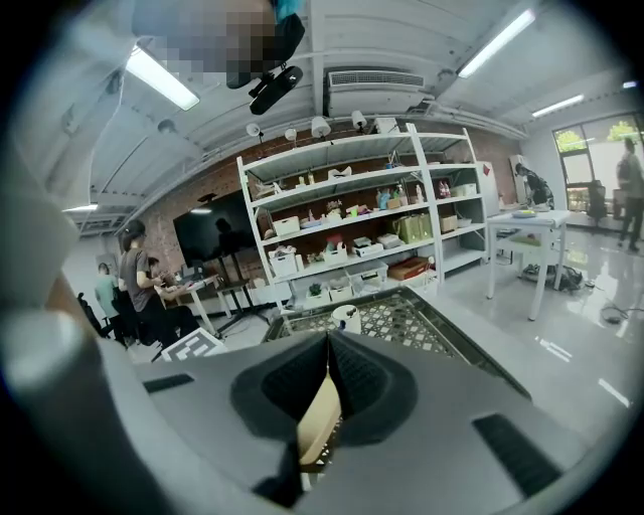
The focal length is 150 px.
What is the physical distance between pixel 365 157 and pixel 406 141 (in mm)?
589

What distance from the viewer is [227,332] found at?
173.7 centimetres

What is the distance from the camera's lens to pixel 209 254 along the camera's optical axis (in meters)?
1.66

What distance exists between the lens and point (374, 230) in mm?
2053

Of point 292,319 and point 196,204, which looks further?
point 196,204

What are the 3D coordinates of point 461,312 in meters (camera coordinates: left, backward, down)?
(-1.279, -1.101, 0.522)

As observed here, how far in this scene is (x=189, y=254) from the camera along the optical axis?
5.318 ft

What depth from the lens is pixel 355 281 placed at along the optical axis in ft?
5.05

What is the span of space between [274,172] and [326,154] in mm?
674

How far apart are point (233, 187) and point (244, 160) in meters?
0.45

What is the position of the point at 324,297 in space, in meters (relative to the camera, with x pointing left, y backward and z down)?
(0.012, -1.608, 0.435)

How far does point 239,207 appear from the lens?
158.6cm

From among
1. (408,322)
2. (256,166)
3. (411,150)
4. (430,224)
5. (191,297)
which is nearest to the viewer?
(408,322)

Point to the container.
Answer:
(319, 426)

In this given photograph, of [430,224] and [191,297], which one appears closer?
[430,224]

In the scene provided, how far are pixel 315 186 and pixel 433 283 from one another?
5.144 feet

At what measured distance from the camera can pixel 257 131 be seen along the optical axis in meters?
1.31

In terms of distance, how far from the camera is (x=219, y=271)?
214.0 cm
